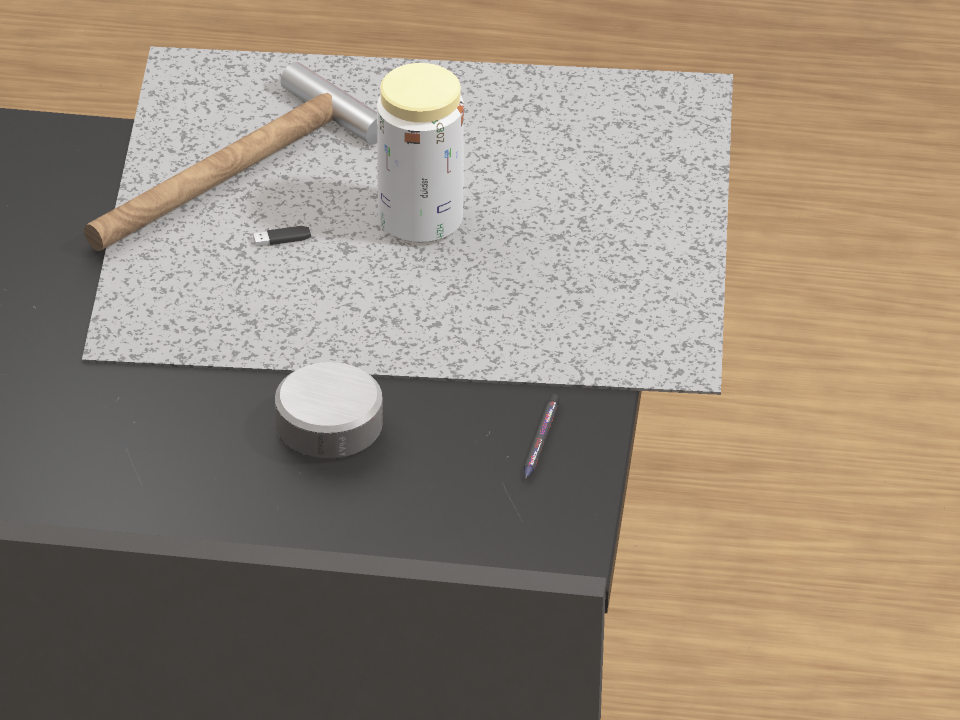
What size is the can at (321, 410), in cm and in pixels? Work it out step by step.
Real span ≈ 8.4 cm
Edges: (275, 410), (382, 410)
Span in pixels = 382 − 275 = 107 px
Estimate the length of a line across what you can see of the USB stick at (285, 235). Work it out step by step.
Real span ≈ 4.7 cm
Edges: (254, 239), (310, 232)
Span in pixels = √((310 − 254)² + (239 − 232)²) = 56 px
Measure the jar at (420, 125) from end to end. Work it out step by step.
Real span ≈ 15.2 cm
Edges: (420, 63), (420, 242)
Span in pixels = 242 − 63 = 179 px
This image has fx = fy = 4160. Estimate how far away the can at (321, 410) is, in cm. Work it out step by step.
Distance = focal length × real span / span in pixels = 4160 × 8.4 / 107 = 326.6 cm
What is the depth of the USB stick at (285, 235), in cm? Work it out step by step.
Distance = focal length × real span / span in pixels = 4160 × 4.7 / 56 = 349.1 cm
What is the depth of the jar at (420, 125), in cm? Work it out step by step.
Distance = focal length × real span / span in pixels = 4160 × 15.2 / 179 = 353.3 cm
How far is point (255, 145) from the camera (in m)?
3.55
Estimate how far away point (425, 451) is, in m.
3.29
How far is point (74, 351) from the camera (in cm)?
337.8
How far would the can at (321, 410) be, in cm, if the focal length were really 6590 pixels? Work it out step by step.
Distance = focal length × real span / span in pixels = 6590 × 8.4 / 107 = 517.3 cm
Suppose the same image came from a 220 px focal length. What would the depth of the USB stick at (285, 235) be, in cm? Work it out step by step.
Distance = focal length × real span / span in pixels = 220 × 4.7 / 56 = 18.5 cm
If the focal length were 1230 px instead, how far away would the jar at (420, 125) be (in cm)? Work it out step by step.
Distance = focal length × real span / span in pixels = 1230 × 15.2 / 179 = 104.4 cm
